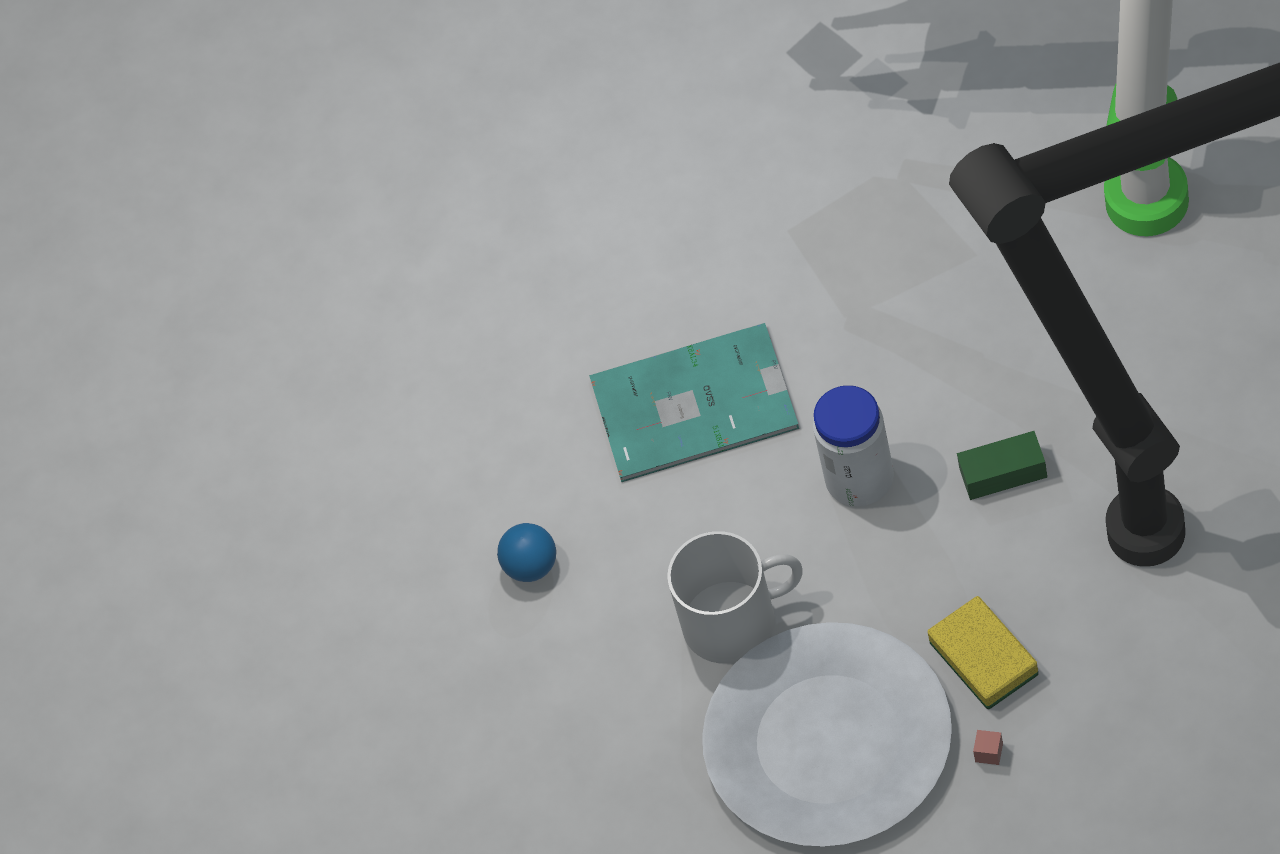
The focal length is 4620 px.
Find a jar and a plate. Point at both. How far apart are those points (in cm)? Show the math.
Jar: pixel (853, 446), depth ≈ 433.9 cm
Plate: pixel (826, 734), depth ≈ 430.7 cm
Difference across the image ≈ 27.0 cm
Depth difference = 433.9 - 430.7 = 3.2 cm
Total distance = √(difference across the image² + depth difference²) = √(27.0² + 3.2²) = 27.2 cm
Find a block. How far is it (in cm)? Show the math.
Pixel: (1002, 465)
Opposite edges: (962, 477), (1042, 453)
Size in the image = √((1042 - 962)² + (477 - 453)²) = 84 px
True size ≈ 8.0 cm
Distance = focal length × true size / size in the image = 4620 × 8.0 / 84 = 440.0 cm
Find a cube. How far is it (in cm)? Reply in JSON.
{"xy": [988, 747], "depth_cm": 425.4}
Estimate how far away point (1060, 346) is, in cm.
400.7
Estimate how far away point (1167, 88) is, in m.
4.43
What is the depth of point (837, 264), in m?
4.58
